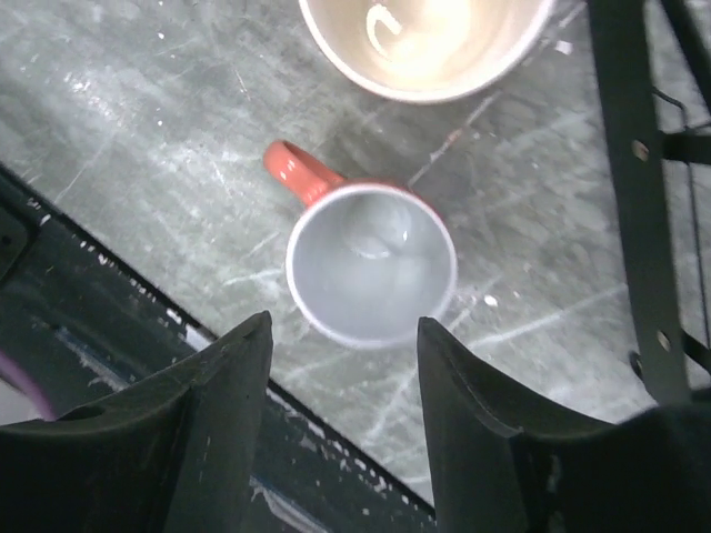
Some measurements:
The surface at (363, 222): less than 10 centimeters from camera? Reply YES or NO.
NO
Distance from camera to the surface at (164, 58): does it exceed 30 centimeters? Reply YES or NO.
NO
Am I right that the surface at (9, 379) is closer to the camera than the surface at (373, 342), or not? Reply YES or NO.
NO
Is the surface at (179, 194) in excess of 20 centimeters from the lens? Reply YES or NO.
YES
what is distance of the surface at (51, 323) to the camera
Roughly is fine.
31 centimeters
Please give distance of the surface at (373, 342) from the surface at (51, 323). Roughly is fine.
22 centimeters
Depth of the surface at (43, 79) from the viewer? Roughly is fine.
26 centimeters
